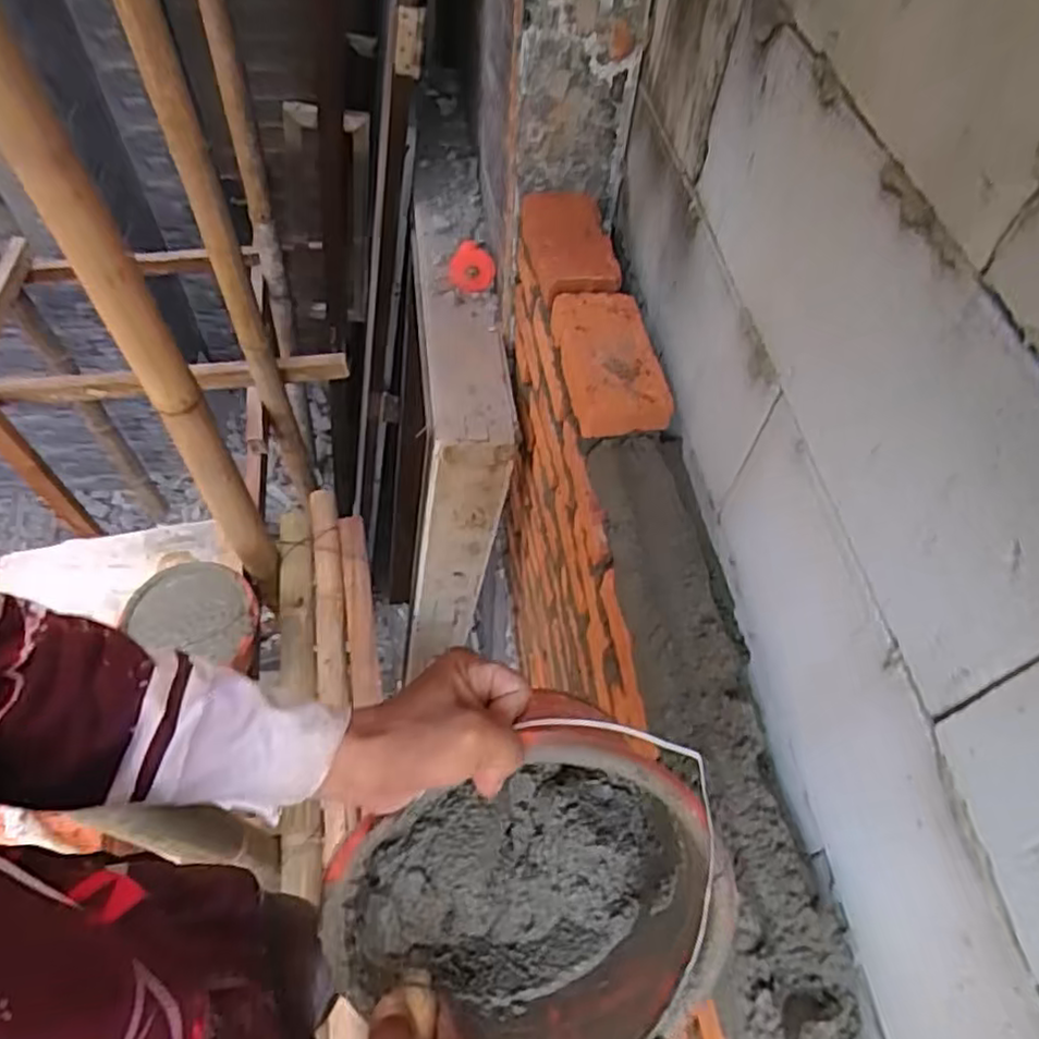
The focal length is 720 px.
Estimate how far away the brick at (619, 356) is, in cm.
86.2
